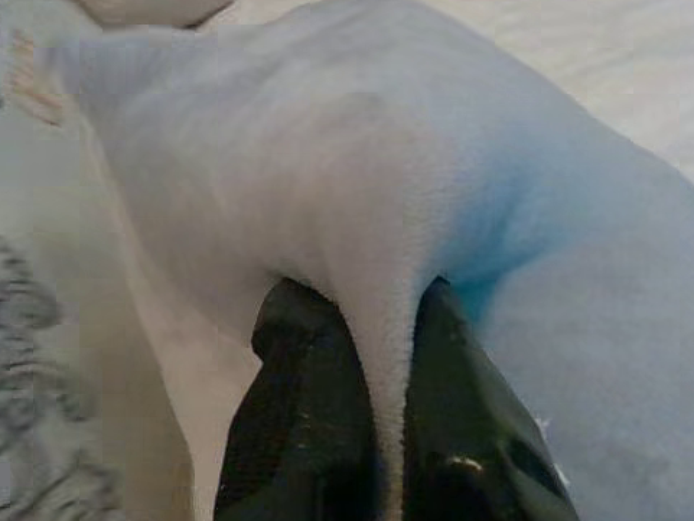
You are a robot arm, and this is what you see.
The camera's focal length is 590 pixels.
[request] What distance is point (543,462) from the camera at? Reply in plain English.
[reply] Roughly 6.2 cm.
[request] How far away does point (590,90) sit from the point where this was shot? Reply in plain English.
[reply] Looks like 43.5 cm.
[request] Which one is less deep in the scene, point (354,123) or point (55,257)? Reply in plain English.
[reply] Closer: point (354,123)
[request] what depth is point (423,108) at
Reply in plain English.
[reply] It's about 8.4 cm away.
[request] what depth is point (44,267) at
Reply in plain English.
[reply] The camera is 27.4 cm from point (44,267).
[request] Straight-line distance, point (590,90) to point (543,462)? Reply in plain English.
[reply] Looks like 42.9 cm.
